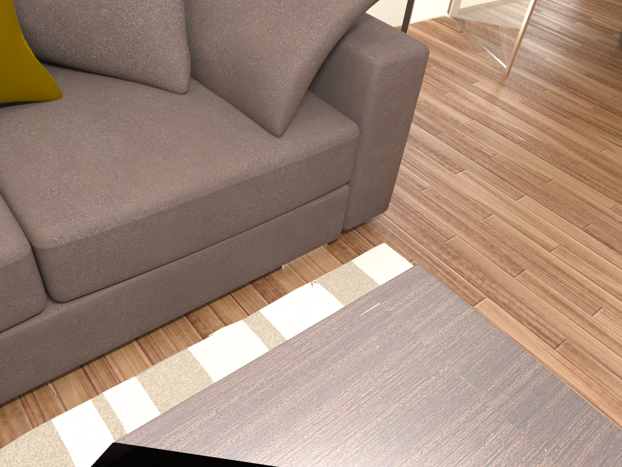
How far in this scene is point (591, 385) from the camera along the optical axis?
1740mm

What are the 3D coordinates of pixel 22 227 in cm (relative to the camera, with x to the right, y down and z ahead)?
(-67, -1, 126)

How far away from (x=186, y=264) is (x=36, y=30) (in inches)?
32.5

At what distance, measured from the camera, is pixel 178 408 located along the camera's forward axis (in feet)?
3.03

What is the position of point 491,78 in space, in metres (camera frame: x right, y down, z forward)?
(1.14, -0.98, 3.40)

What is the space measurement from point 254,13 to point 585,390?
61.1 inches

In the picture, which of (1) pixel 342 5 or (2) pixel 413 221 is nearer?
(1) pixel 342 5

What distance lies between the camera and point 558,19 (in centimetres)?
441

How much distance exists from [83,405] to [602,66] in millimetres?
3865

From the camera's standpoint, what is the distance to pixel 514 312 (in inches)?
76.3

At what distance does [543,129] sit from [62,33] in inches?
96.6

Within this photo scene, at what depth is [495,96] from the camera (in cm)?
322

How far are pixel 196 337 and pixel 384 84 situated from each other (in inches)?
39.0

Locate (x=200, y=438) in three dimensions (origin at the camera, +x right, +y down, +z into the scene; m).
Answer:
(-0.18, 0.34, 0.89)

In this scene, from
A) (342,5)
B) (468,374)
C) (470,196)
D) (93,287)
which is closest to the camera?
(468,374)

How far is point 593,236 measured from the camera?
2321 millimetres

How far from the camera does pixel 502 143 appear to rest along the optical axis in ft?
9.25

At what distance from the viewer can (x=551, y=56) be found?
3793mm

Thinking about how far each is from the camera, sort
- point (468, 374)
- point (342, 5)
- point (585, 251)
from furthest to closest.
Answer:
point (585, 251)
point (342, 5)
point (468, 374)

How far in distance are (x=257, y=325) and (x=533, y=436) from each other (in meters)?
0.99

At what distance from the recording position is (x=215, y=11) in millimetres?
1609

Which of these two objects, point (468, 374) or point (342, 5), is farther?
point (342, 5)
